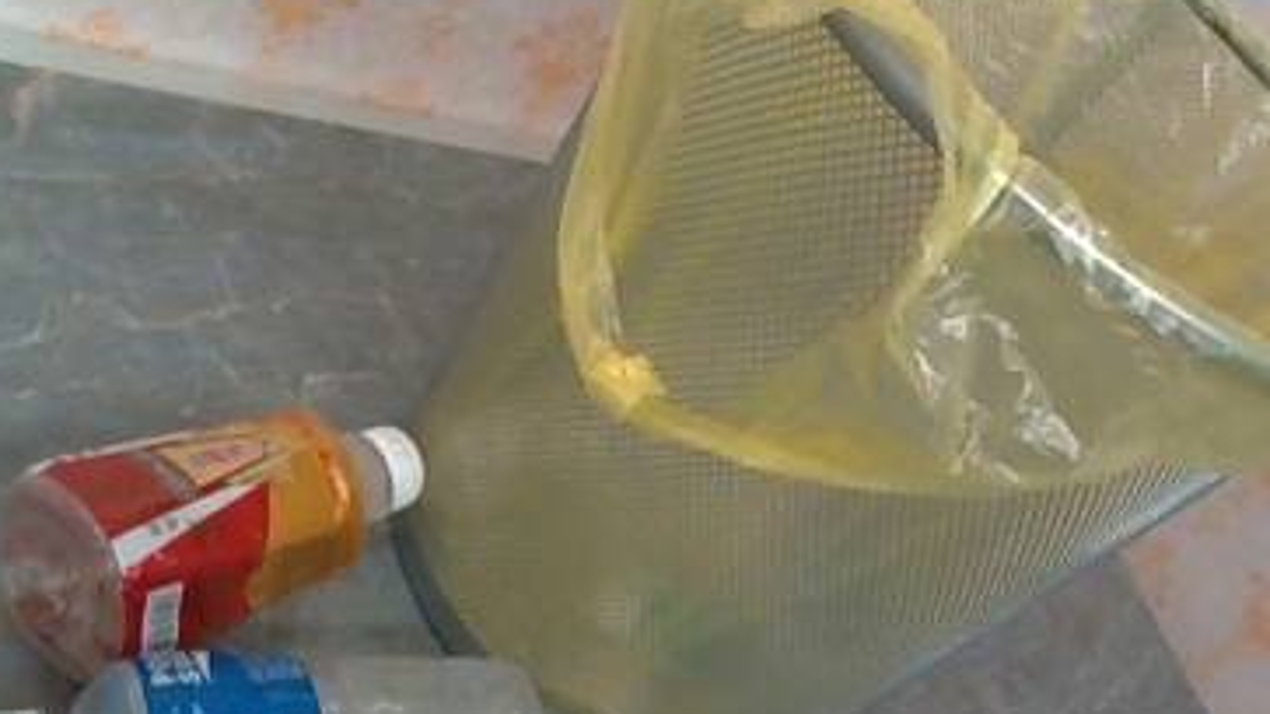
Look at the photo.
Size comparison in the real world: which is bigger, the red-orange bottle at column 190, row 533 or the bin at column 802, row 561?
the bin
Direction check: does moving the bin at column 802, row 561 to the red-orange bottle at column 190, row 533 mean going left or right in the image?
left
